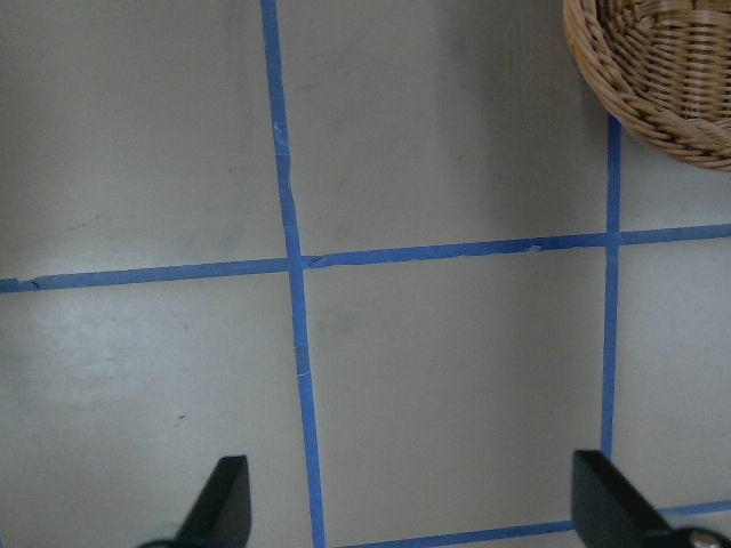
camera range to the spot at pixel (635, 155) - 38 cm
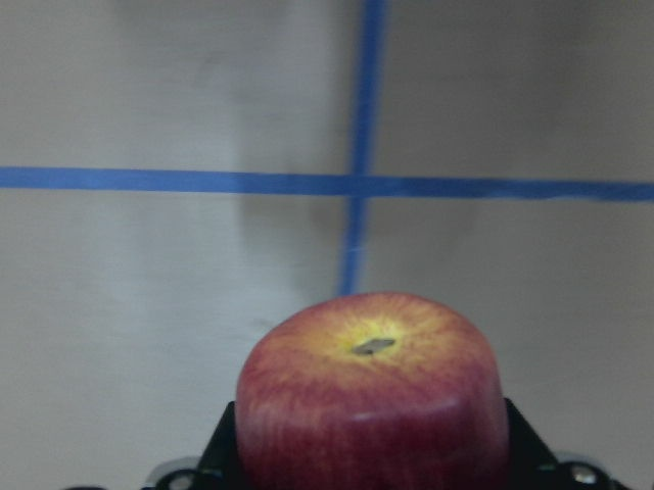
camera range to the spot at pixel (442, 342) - 15 cm
